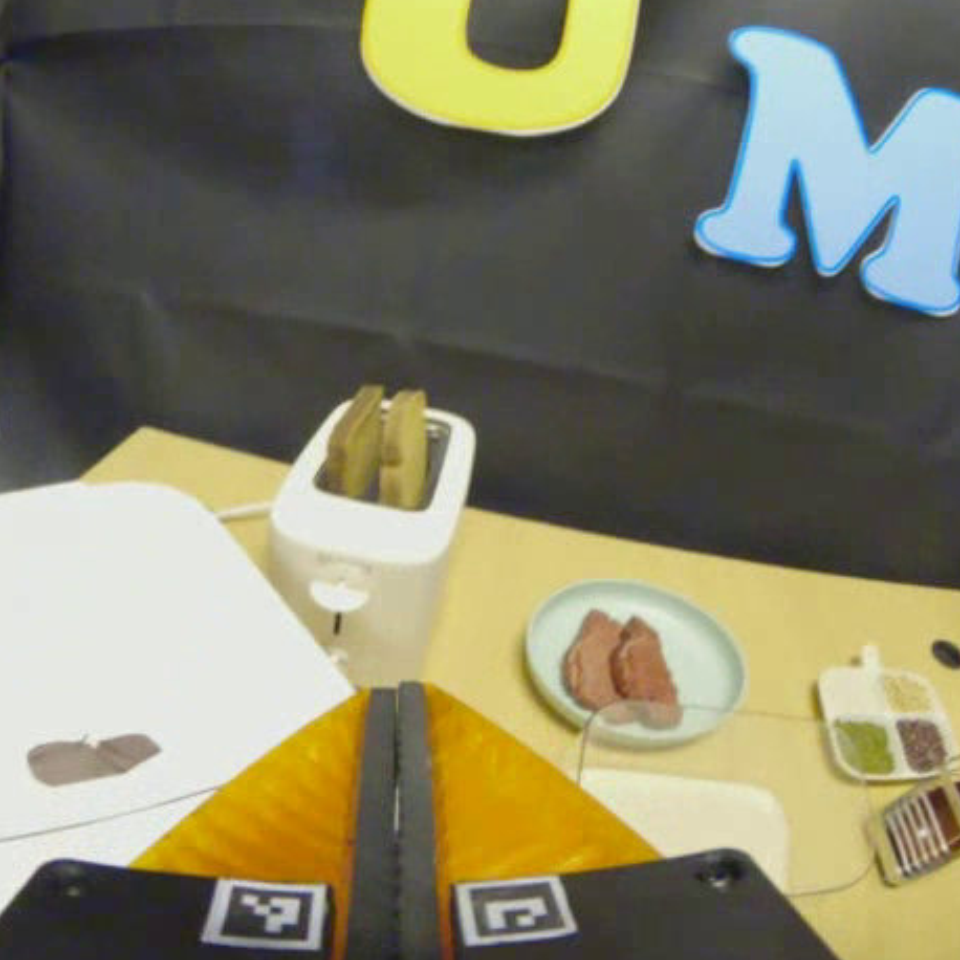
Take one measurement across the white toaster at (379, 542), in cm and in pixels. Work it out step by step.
Physical size ≈ 14.0 cm
Endpoints: (271, 515), (446, 560)
Size in the image = √((446 - 271)² + (560 - 515)²) = 181 px
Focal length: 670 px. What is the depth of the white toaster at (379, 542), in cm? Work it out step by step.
Depth = focal length × physical size / size in the image = 670 × 14.0 / 181 = 51.8 cm
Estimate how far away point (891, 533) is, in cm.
70.7
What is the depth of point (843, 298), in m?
0.63
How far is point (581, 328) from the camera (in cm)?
74.3
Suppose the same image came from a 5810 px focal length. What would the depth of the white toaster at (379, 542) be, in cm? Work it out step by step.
Depth = focal length × physical size / size in the image = 5810 × 14.0 / 181 = 449.4 cm
